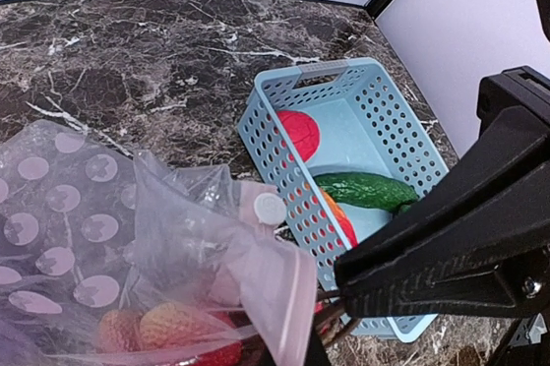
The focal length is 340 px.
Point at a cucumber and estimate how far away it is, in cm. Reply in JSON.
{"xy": [363, 190], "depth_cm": 38.5}
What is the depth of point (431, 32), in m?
0.651
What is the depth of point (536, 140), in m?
0.080
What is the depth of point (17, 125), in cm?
26.3
